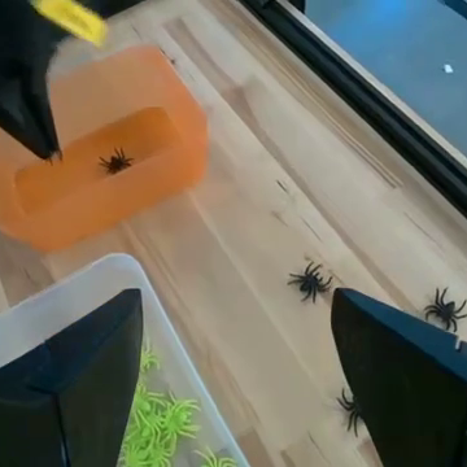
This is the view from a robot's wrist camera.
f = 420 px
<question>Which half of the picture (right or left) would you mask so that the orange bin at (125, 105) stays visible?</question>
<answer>right</answer>
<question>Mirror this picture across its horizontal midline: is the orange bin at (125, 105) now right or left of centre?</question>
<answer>left</answer>
